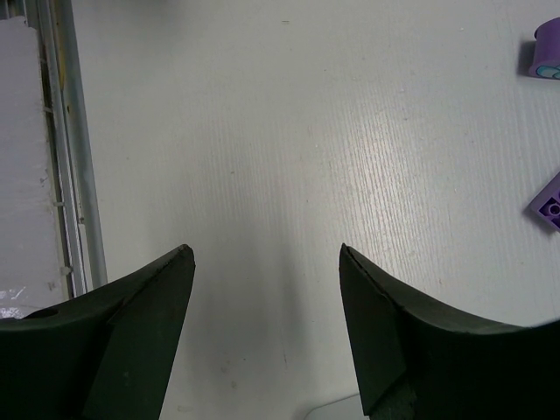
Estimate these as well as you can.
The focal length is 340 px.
(1) Are my fingertips within 60 cm of the purple lego at (x=545, y=66)? Yes or no?
Solution: Yes.
